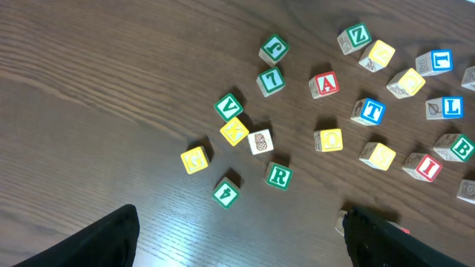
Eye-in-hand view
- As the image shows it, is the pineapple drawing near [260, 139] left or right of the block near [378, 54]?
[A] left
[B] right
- A
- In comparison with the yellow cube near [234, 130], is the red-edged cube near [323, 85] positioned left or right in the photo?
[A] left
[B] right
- B
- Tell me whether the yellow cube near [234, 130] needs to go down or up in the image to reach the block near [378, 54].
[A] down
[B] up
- B
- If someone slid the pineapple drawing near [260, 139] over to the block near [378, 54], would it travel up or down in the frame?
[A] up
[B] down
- A
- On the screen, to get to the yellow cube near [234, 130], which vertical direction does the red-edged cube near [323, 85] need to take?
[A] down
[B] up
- A
